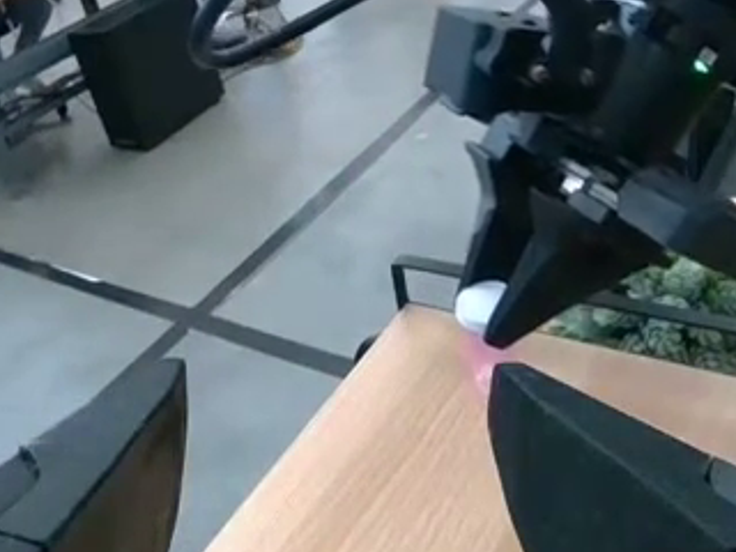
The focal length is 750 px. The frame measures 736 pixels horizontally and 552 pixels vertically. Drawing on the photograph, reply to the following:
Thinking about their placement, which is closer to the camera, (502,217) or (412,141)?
(502,217)

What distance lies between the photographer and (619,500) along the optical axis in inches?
3.09

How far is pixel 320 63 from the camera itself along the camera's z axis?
12.031ft

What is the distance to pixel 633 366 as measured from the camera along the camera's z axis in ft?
1.265

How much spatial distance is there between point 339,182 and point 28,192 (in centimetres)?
145.4

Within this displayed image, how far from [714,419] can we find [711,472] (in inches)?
11.96

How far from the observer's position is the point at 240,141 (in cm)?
312.9

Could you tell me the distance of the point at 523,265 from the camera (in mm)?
332

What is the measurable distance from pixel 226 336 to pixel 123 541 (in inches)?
80.86

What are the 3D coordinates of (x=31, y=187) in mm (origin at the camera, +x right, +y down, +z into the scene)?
(-1500, -394, 3168)

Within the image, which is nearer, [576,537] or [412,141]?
[576,537]

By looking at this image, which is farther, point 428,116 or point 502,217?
point 428,116

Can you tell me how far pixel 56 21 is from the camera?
3.570m

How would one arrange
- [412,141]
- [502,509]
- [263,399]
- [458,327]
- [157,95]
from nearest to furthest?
[502,509]
[458,327]
[263,399]
[412,141]
[157,95]

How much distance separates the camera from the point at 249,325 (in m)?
2.111

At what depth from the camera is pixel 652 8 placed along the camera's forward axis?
0.912ft

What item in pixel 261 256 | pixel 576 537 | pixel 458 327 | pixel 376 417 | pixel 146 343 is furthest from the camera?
pixel 261 256

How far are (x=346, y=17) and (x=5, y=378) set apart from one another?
284.8cm

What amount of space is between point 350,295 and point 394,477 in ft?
5.883

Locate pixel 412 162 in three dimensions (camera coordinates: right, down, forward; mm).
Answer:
(154, -409, 2711)

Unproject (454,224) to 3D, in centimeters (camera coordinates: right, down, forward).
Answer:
(26.0, -16.0, 235.0)

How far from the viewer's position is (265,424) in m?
1.792

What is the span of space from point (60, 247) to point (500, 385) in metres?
2.820
